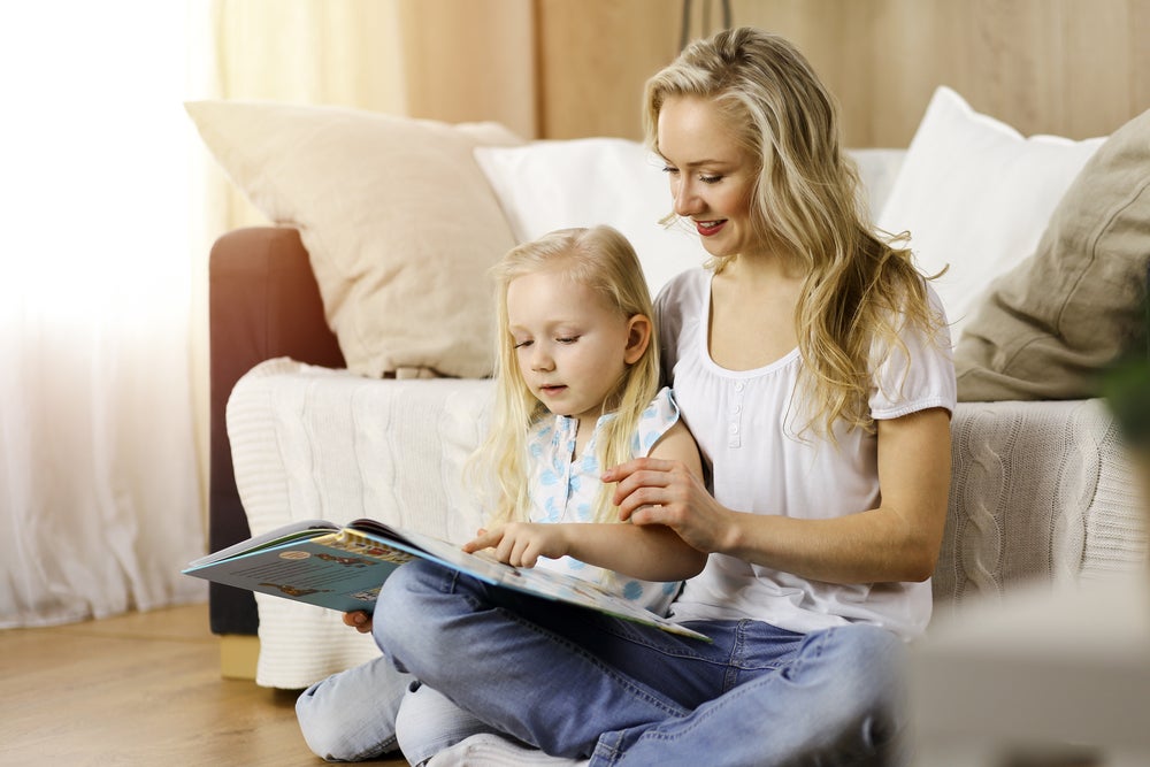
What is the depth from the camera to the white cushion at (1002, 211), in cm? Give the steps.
Opposite edges: (1083, 141), (953, 341)
Physical size across the view ≈ 27.9 cm
Size in the image = √((1083 − 953)² + (341 − 141)²) = 239 px
Focal length ≈ 2480 px
Depth = focal length × physical size ÷ size in the image = 2480 × 27.9 ÷ 239 = 289.5 cm
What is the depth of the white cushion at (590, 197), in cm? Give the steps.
Opposite edges: (475, 151), (706, 258)
Physical size across the view ≈ 33.5 cm
Size in the image = √((706 − 475)² + (258 − 151)²) = 255 px
Depth = focal length × physical size ÷ size in the image = 2480 × 33.5 ÷ 255 = 325.8 cm
